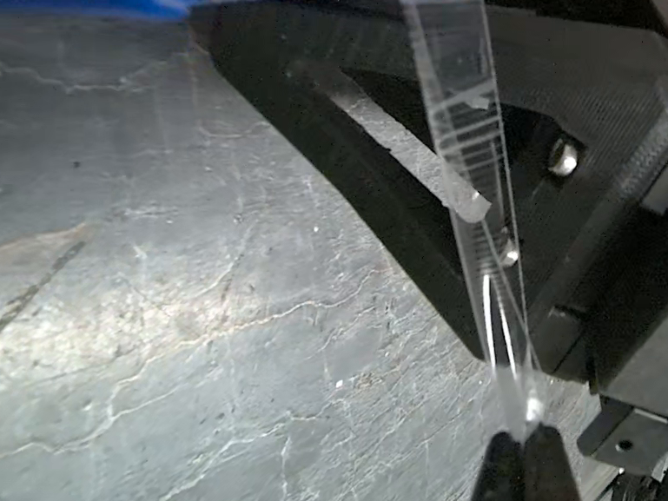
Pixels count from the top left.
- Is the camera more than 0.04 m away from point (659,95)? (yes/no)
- Yes
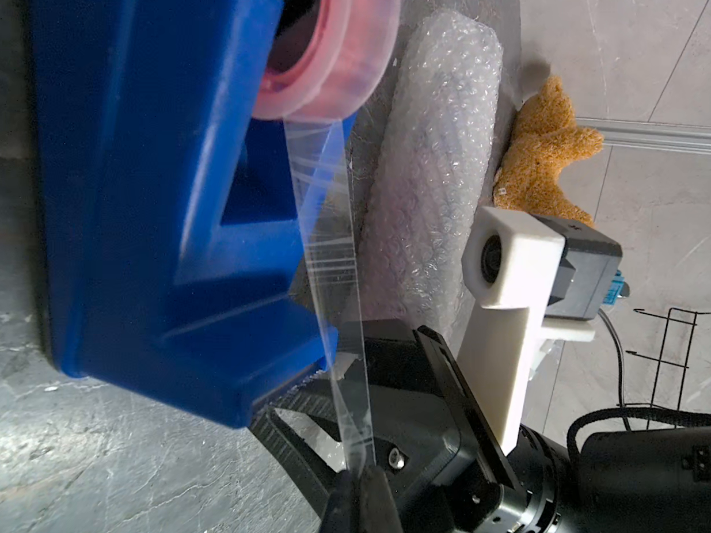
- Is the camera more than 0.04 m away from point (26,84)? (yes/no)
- Yes
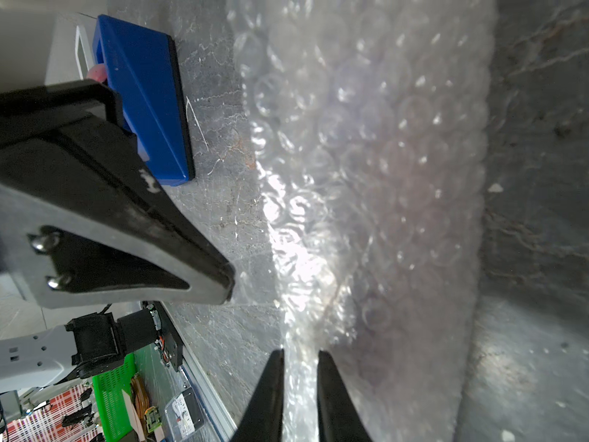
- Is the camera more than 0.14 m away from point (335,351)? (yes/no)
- No
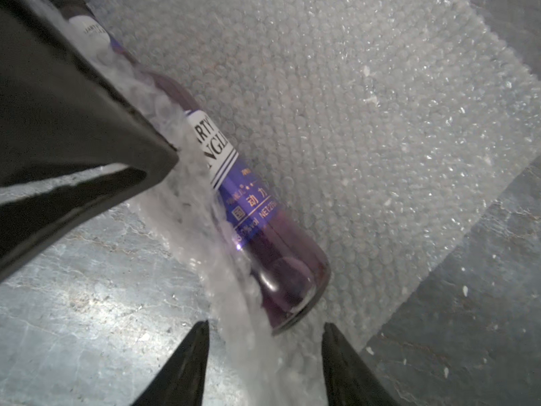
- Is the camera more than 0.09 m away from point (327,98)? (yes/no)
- Yes
